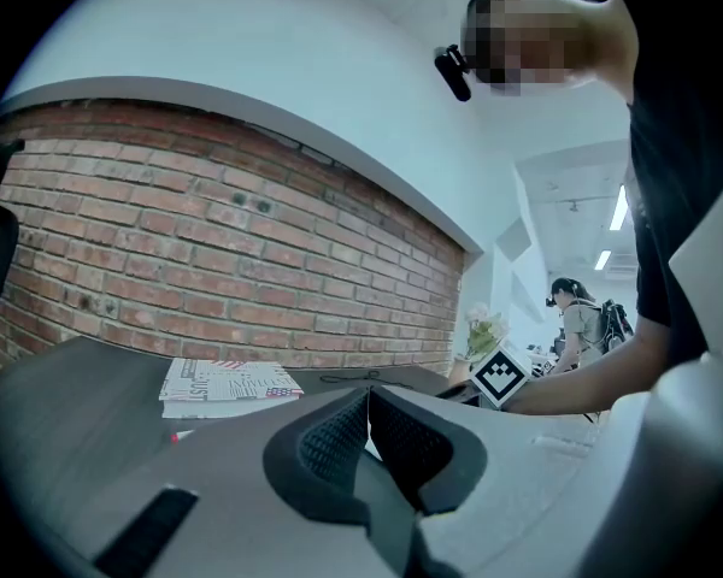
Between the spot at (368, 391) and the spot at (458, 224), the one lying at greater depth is the spot at (458, 224).
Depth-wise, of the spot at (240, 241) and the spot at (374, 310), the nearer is the spot at (240, 241).
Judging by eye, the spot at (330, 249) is 0.57 m from the camera.
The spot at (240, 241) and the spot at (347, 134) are 0.42 m apart.
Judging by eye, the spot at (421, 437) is 0.06 m from the camera.
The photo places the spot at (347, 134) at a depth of 0.44 m.
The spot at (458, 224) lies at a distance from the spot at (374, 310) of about 0.55 m.
